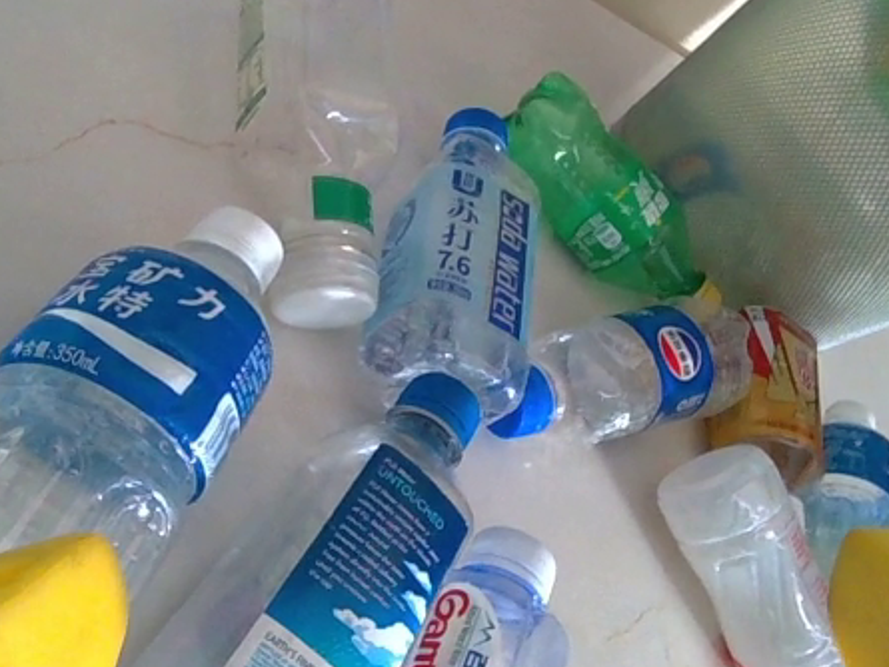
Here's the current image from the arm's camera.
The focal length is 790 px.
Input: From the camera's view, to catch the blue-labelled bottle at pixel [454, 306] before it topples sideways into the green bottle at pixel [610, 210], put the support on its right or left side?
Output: right
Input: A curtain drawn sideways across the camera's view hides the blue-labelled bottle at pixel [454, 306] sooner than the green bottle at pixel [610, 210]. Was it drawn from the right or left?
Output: left
